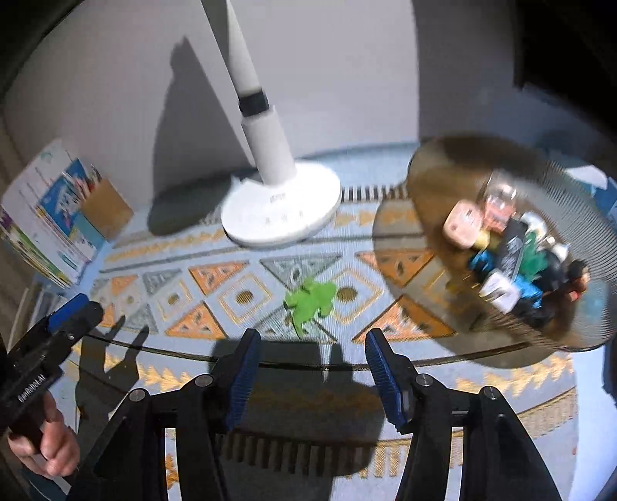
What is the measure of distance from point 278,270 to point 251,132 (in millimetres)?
162

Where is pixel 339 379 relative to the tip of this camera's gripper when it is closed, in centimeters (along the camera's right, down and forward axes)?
(2.0, 4.3, 3.5)

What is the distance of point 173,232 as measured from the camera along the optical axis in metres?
0.323

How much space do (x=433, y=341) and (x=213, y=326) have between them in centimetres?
19.7

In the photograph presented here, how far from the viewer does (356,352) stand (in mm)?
174

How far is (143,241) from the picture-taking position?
1.116ft

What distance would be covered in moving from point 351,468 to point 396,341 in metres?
0.103

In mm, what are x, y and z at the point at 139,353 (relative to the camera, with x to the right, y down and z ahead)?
(-199, 93, 212)

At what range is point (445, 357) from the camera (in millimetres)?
154

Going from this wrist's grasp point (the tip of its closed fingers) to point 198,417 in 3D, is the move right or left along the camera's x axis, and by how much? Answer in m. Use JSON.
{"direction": "left", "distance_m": 0.035}

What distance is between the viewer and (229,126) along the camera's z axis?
29.4 centimetres

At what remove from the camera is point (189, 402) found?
61 millimetres

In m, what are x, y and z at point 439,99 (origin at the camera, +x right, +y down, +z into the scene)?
(0.176, -0.239, 0.225)

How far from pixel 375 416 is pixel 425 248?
0.159 metres

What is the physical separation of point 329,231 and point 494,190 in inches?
7.89

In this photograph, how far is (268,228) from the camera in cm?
25.0

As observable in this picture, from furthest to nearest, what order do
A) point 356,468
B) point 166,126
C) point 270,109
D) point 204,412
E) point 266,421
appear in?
point 166,126 > point 270,109 > point 266,421 > point 356,468 > point 204,412

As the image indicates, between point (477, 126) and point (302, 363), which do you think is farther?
point (477, 126)

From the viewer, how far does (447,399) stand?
6.2 centimetres

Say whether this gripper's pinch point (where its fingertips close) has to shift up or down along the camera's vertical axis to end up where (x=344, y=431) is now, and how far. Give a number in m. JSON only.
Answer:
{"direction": "down", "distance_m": 0.076}

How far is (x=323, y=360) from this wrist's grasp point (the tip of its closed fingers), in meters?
0.057

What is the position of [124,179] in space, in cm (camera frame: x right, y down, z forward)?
(-39.6, -19.9, 36.0)

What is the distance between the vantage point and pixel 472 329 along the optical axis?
0.159 meters

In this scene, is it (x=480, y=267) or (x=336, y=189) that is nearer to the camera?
(x=480, y=267)

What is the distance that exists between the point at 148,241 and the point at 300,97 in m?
0.330

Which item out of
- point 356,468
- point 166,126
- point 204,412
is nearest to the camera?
point 204,412

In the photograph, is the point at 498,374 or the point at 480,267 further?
the point at 480,267
